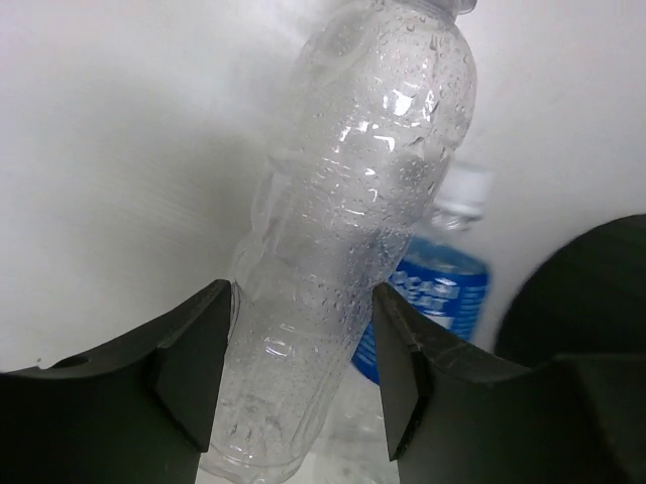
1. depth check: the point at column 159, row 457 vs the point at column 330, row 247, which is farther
The point at column 330, row 247
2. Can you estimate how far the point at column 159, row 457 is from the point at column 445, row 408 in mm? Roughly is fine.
Around 60 millimetres
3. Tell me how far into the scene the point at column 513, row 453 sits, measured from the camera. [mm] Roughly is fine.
Around 49 millimetres
